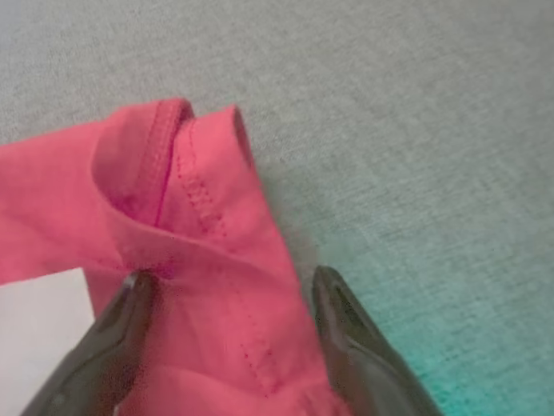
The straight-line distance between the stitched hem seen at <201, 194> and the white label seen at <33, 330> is 5 cm.
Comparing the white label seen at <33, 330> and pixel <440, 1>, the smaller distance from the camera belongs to the white label seen at <33, 330>.
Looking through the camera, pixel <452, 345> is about 10 cm away.
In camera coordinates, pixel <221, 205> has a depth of 10 cm.
